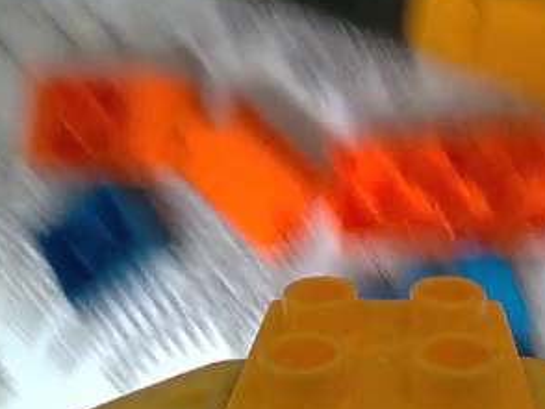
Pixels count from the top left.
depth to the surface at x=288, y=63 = 24.1 cm.
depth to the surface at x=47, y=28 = 27.1 cm.
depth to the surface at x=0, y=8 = 27.8 cm.
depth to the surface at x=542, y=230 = 19.3 cm.
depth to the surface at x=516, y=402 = 7.2 cm.
